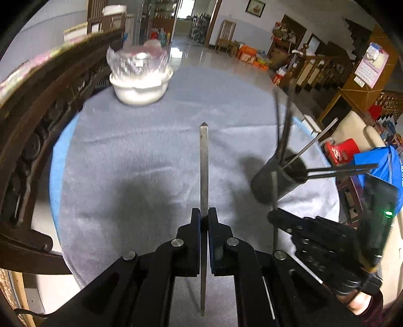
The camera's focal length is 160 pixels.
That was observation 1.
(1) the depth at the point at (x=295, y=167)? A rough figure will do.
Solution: 0.27 metres
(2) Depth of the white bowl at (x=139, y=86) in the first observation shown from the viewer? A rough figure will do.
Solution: 0.31 metres
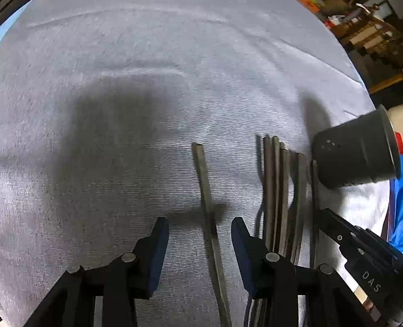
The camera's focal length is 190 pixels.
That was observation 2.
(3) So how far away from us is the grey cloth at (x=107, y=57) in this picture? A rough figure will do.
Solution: 0.12 metres
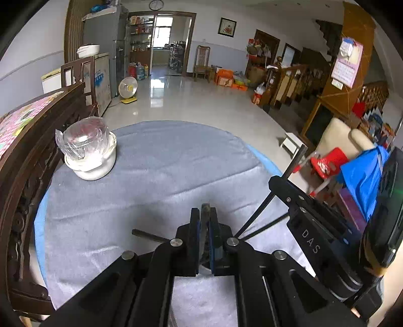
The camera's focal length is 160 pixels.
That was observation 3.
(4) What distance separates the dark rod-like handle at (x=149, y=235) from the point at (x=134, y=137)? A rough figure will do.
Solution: 0.39 metres
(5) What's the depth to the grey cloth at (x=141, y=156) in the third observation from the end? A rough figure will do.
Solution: 0.30 metres
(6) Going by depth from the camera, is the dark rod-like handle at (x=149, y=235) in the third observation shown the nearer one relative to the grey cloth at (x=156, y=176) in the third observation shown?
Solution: yes
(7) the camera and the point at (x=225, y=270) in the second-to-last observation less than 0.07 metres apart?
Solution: no
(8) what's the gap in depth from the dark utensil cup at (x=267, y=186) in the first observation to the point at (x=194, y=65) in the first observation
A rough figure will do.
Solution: 1.98 metres
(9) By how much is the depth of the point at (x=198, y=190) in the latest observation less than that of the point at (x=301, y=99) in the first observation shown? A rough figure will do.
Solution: 1.85 metres
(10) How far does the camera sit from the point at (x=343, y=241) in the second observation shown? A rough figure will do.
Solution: 0.12 metres
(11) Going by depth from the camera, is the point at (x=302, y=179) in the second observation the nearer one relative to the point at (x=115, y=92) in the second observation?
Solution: no
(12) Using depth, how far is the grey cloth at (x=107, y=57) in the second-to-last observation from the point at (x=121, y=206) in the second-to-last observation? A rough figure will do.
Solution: 0.12 metres
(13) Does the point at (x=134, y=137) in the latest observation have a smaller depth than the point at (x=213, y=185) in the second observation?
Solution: no
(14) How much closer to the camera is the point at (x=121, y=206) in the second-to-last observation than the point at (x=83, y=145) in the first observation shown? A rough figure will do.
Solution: 0.16 metres
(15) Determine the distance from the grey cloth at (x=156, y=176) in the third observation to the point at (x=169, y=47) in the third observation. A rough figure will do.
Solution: 4.86 metres
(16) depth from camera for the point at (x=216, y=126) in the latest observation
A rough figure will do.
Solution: 1.99 metres
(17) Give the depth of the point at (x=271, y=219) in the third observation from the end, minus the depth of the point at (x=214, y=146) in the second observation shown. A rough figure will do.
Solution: 0.05 metres
